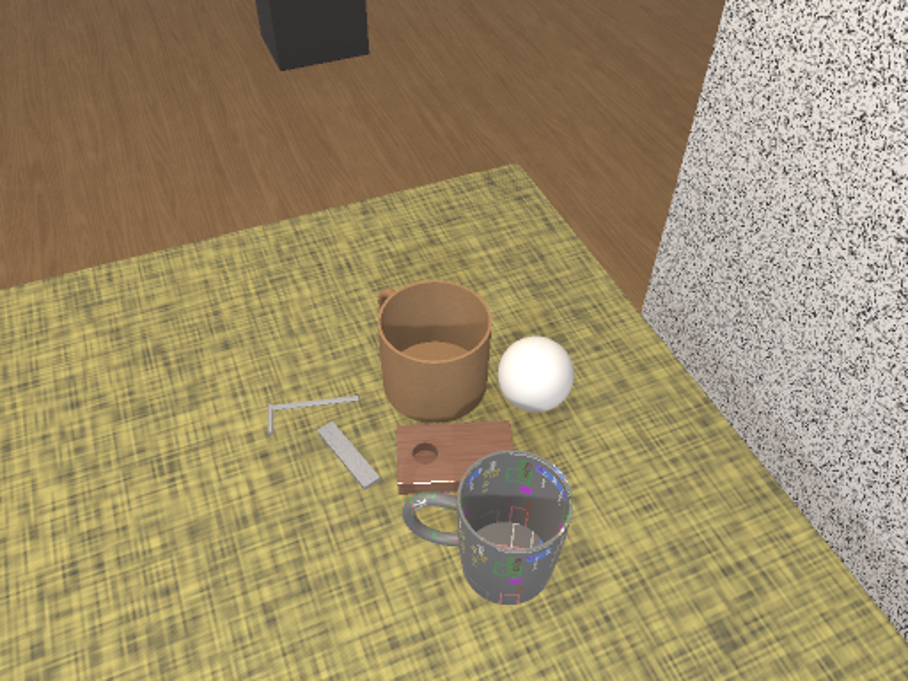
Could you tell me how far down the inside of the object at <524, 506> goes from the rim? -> 9 centimetres.
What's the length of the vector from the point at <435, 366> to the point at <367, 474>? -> 11 centimetres.
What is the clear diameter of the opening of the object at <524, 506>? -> 8 centimetres.
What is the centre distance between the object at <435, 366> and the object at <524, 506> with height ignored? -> 19 centimetres.
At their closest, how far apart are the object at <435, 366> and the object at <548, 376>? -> 1 centimetre.
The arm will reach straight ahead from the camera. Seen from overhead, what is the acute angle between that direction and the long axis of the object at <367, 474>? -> 39 degrees.
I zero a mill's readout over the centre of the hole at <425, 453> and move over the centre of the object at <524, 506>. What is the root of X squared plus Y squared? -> 11 centimetres.
